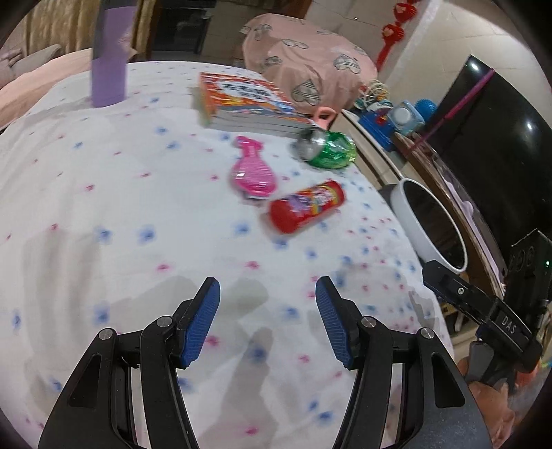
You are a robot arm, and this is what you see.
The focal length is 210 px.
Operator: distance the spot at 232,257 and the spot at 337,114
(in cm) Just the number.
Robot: 152.5
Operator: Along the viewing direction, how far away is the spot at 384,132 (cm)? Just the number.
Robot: 99.9
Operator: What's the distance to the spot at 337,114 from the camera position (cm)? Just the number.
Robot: 132.2
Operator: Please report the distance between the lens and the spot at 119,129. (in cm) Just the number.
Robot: 19.8
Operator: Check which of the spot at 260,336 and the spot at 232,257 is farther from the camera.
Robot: spot at 232,257
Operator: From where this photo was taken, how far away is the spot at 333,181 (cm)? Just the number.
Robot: 22.5
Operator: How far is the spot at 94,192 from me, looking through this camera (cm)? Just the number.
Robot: 14.5
